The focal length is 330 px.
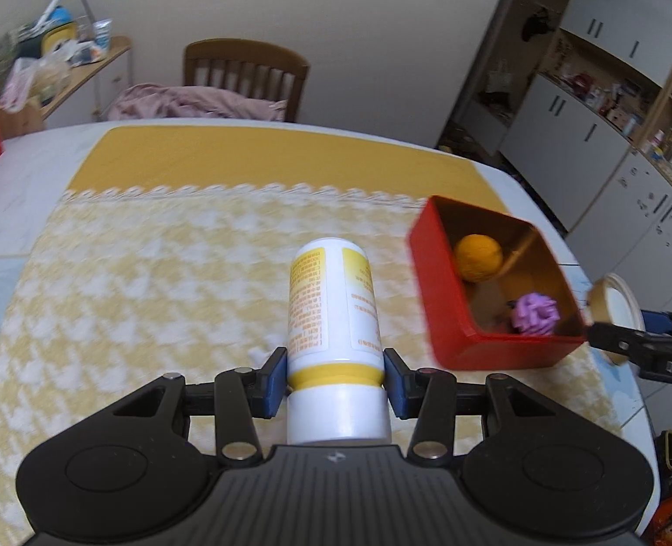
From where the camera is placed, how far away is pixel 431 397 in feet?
0.278

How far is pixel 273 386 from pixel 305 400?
0.018 metres

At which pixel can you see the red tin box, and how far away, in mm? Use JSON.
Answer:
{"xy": [448, 291], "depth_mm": 280}

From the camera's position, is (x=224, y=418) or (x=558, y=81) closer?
(x=224, y=418)

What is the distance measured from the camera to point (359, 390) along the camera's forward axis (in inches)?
4.63

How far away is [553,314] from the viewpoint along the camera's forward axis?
0.293 meters

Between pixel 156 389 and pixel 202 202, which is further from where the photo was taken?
pixel 202 202

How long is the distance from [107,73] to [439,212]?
962mm

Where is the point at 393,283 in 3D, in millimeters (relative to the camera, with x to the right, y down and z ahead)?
(61, 11, 341)

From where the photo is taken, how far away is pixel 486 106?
98.39 inches

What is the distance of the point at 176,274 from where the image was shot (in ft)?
0.920

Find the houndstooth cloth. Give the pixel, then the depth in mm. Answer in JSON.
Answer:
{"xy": [142, 270], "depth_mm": 273}

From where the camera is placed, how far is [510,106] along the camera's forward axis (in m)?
2.452

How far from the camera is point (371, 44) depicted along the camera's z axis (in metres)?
0.970

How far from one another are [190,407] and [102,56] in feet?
3.457

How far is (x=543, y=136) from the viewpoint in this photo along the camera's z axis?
1926 mm

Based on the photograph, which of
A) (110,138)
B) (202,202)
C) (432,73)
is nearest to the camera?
(202,202)

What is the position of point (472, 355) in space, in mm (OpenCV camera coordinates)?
(120, 72, 265)

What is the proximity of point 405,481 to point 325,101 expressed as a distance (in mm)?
1284

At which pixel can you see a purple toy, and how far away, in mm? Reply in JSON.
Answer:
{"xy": [536, 313], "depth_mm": 296}
